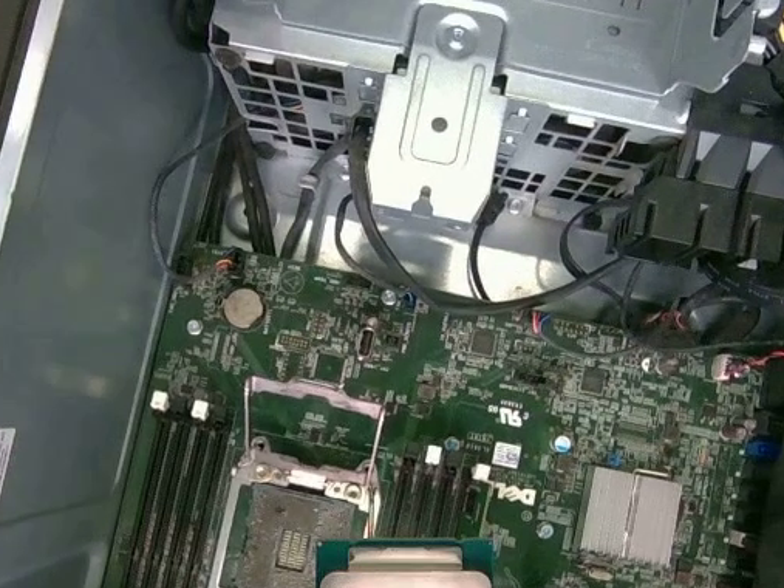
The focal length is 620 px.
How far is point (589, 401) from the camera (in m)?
0.309
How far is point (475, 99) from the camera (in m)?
0.237
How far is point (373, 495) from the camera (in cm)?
30.2
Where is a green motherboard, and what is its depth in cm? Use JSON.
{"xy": [596, 468], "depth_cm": 29.8}
